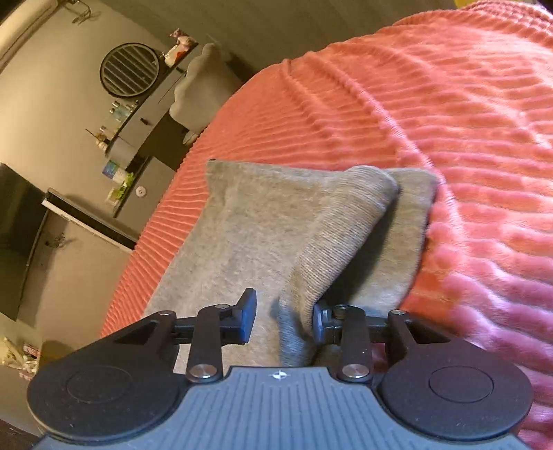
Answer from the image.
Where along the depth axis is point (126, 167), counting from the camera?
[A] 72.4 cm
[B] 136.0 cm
B
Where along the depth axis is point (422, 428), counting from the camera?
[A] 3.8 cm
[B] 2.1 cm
A
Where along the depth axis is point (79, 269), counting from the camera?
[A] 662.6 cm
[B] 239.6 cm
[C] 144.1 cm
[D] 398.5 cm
C
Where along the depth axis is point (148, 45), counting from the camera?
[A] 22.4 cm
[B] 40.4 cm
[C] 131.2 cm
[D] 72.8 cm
C
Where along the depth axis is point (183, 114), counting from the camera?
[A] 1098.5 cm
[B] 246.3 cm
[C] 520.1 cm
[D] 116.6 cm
D
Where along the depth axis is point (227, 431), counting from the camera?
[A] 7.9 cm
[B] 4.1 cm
B
